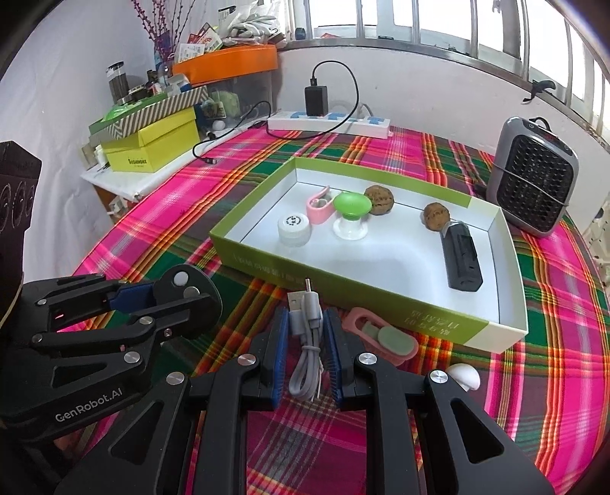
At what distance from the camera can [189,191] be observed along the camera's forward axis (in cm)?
29.4

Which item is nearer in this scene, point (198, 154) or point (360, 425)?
point (360, 425)

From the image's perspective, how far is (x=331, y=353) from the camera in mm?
86

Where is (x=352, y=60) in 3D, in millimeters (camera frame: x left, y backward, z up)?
(-121, -416, 475)

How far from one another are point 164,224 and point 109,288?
0.516ft

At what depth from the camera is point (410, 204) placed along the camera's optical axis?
226 mm

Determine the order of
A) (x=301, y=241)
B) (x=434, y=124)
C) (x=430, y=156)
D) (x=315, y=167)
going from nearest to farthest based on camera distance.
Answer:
(x=301, y=241) < (x=315, y=167) < (x=430, y=156) < (x=434, y=124)

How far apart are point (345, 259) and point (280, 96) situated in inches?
24.29

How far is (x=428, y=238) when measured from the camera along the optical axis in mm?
197

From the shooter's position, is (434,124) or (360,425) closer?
(360,425)

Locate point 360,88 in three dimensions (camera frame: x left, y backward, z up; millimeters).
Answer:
(-142, -463, 413)

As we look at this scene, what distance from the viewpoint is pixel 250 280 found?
18.3 cm

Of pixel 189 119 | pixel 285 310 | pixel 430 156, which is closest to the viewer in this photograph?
pixel 285 310

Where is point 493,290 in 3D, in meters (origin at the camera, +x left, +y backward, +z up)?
(-0.163, -0.151, -0.030)

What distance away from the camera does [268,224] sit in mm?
224

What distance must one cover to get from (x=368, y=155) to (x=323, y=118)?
0.152m

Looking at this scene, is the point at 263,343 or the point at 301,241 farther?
the point at 301,241

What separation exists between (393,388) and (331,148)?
1.175 ft

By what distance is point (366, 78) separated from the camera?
17.15 inches

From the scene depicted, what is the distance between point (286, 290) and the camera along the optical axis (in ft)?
0.566

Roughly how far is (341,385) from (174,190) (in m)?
0.340

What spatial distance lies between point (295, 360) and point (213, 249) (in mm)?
129

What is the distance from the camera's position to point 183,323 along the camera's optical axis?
10.5 cm
